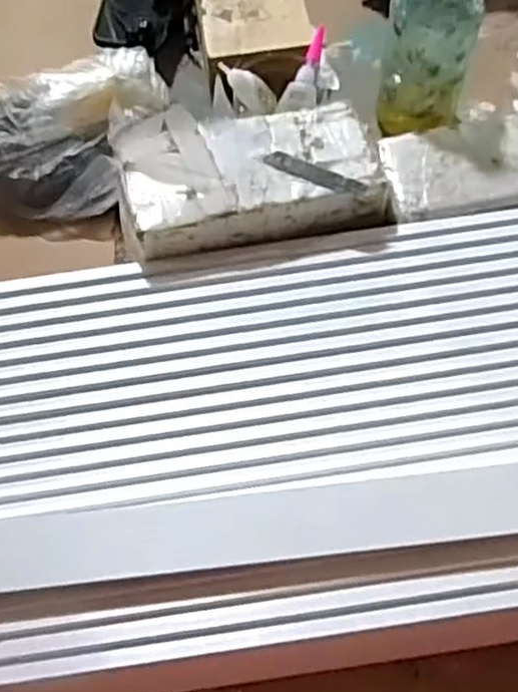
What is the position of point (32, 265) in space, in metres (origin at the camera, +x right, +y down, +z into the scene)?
(-0.225, -0.080, 0.727)

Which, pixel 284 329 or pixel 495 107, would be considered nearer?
pixel 284 329

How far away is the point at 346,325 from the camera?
670mm

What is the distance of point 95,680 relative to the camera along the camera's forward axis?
0.542 m

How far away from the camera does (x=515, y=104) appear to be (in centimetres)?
81.6

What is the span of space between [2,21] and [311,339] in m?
0.578

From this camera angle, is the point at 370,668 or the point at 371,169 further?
the point at 371,169

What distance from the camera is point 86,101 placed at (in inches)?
28.50

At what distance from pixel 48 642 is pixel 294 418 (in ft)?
0.854

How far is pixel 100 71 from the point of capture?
73.5cm

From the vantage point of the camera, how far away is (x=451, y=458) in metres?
0.597

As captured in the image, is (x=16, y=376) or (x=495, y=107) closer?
(x=16, y=376)

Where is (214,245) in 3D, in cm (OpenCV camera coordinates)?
(-3.9, -8.7, 64.5)

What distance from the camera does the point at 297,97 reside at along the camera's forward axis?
0.754m

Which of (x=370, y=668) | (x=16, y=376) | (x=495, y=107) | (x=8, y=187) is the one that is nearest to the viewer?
(x=370, y=668)

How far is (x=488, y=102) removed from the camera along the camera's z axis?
2.683 feet

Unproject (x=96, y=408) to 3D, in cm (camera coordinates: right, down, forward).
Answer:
(-13.8, 5.3, 62.7)

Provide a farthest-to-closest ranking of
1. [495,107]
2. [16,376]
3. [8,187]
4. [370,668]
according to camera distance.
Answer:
[495,107] > [8,187] > [16,376] > [370,668]

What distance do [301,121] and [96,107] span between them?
0.204 m

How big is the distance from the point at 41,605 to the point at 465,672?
310 mm

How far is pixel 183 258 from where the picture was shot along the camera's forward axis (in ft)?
2.105

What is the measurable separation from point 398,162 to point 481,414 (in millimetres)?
245

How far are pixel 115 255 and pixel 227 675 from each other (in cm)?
39.2
